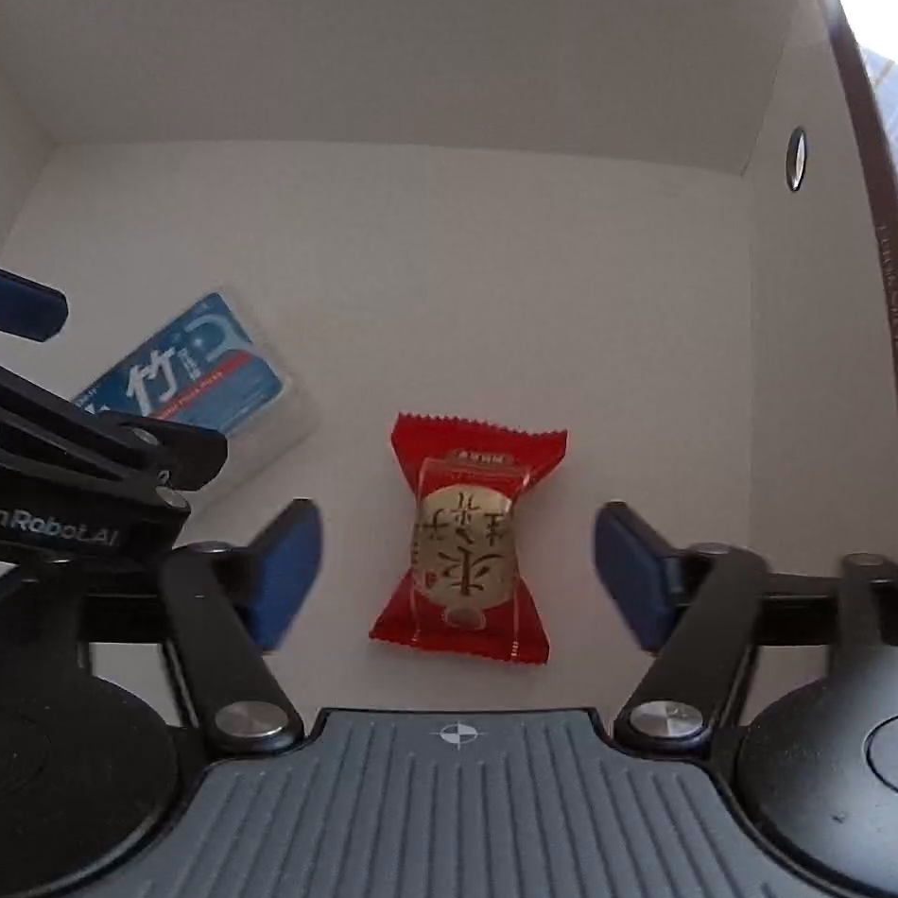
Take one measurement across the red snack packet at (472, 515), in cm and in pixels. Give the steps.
Real size ≈ 6.6 cm
Edges: (458, 651), (482, 424)
Size in pixels = √((482 - 458)² + (651 - 424)²) = 228 px
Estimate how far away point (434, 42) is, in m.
0.232
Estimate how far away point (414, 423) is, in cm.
21.0
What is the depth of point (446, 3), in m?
0.216
